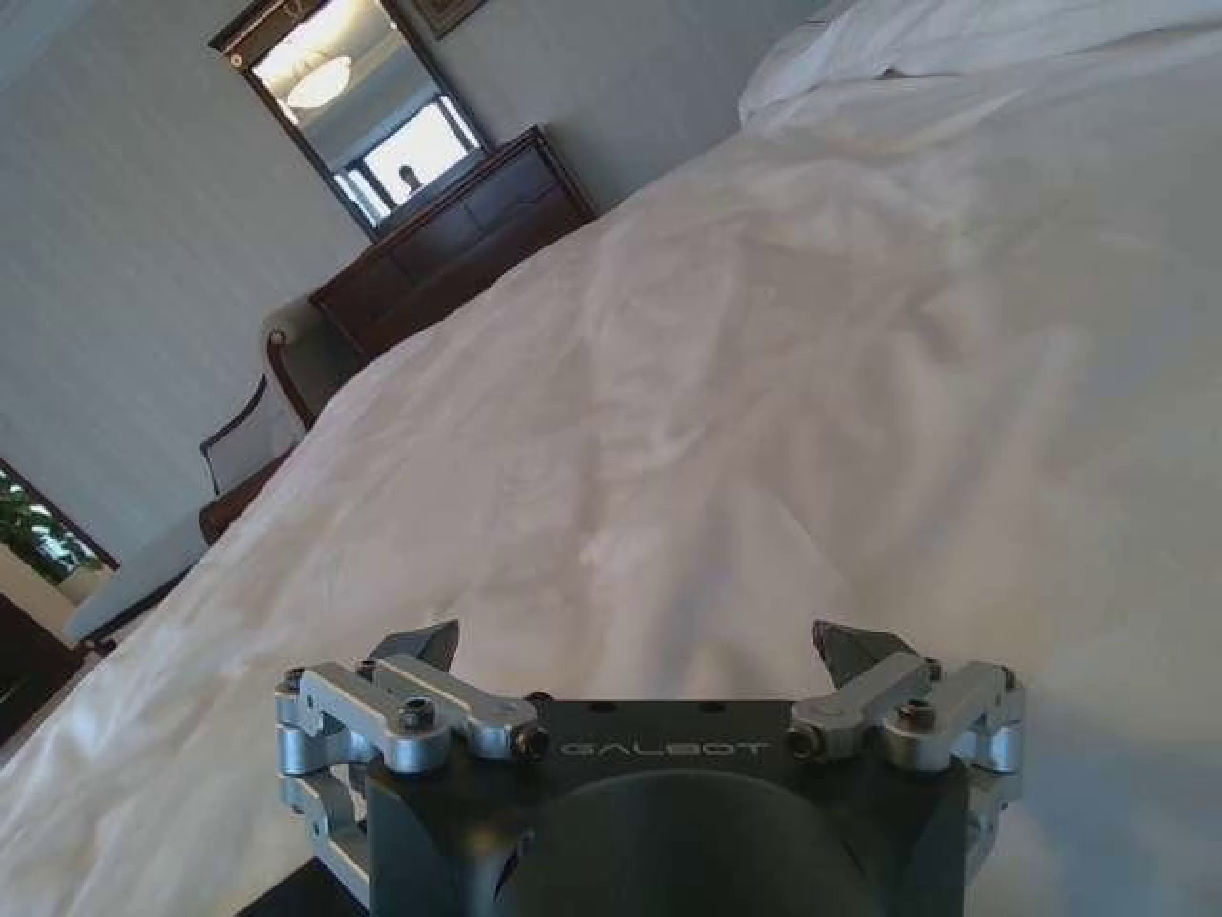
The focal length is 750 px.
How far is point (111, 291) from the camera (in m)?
3.52
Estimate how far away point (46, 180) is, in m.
3.31
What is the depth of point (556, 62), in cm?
312.9
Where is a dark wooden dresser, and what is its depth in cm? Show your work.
Pixel: (520, 199)
Endpoints: (335, 325), (565, 170)
Size in pixels = sqrt((565 - 335)**2 + (325 - 170)**2) = 277 px
Actual size ~ 113.9 cm
Distance = focal length * actual size / size in pixels = 750 * 113.9 / 277 = 308.4 cm
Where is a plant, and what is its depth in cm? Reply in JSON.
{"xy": [35, 535], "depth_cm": 474.9}
